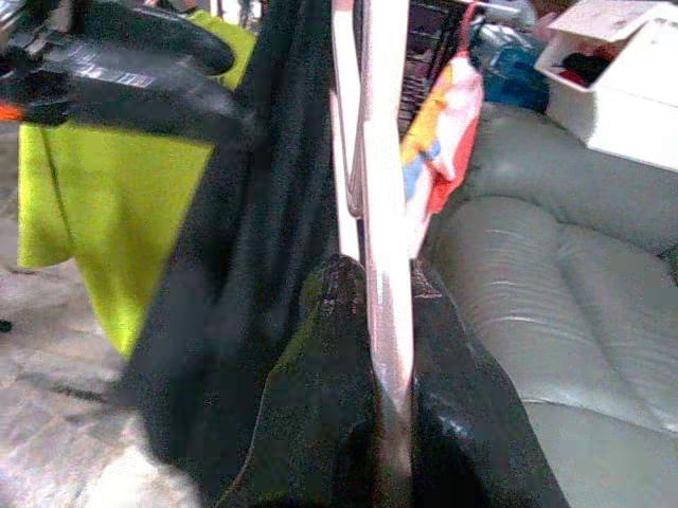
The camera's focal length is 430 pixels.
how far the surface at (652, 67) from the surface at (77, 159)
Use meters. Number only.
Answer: 1.027
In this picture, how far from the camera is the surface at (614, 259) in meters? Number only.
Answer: 0.862
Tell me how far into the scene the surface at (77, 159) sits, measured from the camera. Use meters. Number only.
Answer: 0.559
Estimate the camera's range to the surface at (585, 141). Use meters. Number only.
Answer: 0.932
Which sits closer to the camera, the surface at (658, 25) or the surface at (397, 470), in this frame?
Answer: surface at (397, 470)
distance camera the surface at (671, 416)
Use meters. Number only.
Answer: 0.588
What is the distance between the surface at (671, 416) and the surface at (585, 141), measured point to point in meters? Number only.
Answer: 0.588
